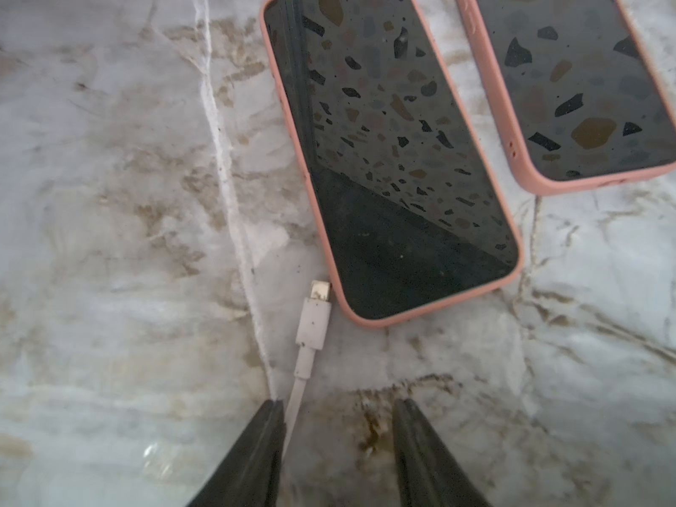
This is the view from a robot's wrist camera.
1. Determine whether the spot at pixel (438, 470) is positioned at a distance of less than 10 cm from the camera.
Yes
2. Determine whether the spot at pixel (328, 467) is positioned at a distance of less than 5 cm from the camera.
No
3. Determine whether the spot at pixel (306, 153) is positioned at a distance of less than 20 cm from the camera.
Yes
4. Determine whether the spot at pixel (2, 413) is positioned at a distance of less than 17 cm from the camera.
Yes
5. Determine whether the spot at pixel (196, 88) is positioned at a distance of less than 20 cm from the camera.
Yes
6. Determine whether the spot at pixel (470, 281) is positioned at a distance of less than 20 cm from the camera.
Yes
